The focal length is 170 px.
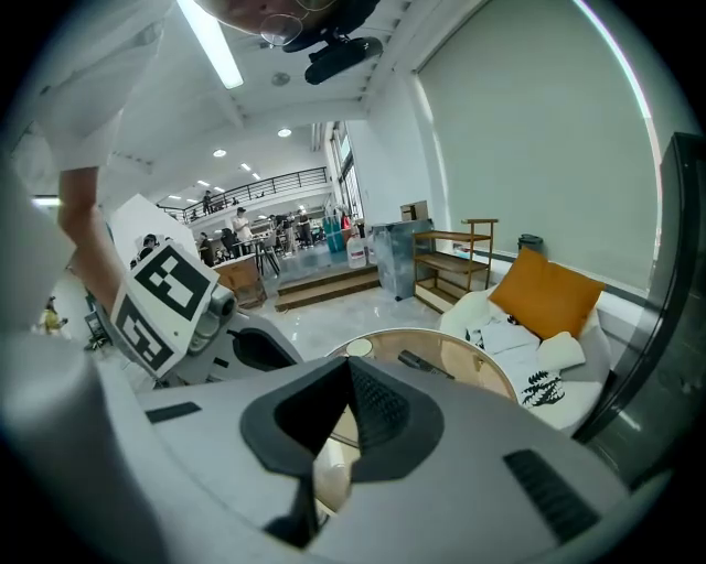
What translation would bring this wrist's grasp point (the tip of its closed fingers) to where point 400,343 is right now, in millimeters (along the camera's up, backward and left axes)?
(-193, -465, -178)

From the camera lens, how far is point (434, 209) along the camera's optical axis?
62.99 inches

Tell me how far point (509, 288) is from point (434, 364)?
748 mm

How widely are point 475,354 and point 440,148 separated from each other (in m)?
1.94

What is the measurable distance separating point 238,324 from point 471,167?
1.86 m

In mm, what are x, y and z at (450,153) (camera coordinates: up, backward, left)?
(1230, -1299, -965)

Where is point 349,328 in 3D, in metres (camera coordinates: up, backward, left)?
(-0.484, -1.483, 0.046)

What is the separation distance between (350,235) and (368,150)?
213.8 cm

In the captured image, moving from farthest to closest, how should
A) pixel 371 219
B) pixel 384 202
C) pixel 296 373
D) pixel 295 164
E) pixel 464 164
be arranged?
pixel 295 164, pixel 371 219, pixel 384 202, pixel 464 164, pixel 296 373

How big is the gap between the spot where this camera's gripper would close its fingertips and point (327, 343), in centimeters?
135.9

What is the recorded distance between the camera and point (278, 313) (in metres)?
2.02

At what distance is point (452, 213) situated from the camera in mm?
1584

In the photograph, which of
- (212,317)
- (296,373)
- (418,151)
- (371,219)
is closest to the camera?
(296,373)

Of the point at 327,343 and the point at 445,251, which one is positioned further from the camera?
the point at 445,251

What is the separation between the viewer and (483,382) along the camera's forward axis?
1.146 ft

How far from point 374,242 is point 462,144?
1428 millimetres

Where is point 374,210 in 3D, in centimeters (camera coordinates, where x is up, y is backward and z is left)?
(132.7, -322.5, -41.1)

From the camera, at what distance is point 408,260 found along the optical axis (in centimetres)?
167.3

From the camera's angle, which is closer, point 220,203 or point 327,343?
point 327,343

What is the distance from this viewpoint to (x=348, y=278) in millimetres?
2504

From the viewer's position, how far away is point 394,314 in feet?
5.11

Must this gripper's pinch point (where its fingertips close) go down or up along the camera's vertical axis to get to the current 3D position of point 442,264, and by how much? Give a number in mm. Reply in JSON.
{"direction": "up", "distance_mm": 147}

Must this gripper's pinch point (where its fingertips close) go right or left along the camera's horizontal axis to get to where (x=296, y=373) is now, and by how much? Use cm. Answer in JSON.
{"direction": "left", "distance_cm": 2.3}

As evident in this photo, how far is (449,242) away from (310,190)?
488.4 cm

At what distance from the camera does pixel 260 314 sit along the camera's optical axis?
206.9cm

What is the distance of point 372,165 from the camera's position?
2.66 meters

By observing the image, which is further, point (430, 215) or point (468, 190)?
point (430, 215)
